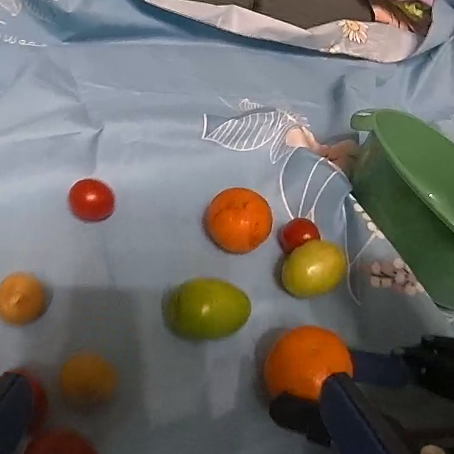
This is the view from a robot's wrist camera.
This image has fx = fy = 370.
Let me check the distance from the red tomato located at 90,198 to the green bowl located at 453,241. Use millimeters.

That's roughly 237 millimeters.

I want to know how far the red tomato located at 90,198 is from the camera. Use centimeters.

22 centimeters, roughly.

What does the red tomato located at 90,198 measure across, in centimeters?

I'd put it at 3 centimeters.

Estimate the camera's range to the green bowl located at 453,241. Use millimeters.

Roughly 199 millimeters from the viewpoint.

